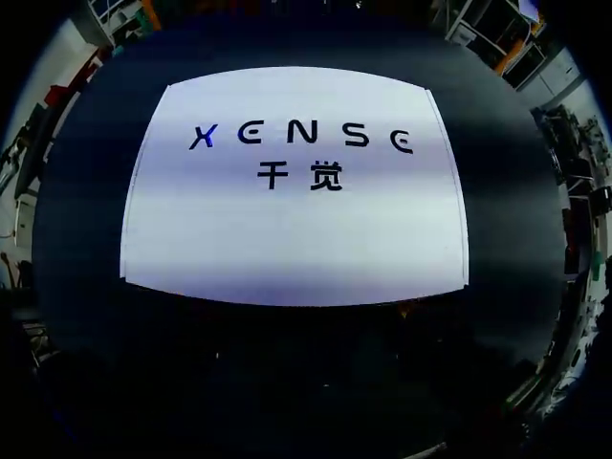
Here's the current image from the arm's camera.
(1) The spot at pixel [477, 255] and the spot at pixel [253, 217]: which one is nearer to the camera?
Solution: the spot at pixel [253, 217]
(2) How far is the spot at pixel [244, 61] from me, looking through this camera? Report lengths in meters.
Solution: 0.151m
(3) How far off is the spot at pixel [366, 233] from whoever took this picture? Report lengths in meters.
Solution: 0.090m
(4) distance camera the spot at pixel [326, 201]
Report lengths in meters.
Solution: 0.092m
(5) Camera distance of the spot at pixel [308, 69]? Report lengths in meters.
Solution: 0.108m
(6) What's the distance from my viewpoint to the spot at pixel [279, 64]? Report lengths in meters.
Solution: 0.151m
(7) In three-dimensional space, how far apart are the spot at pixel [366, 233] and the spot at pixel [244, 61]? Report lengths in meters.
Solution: 0.206m
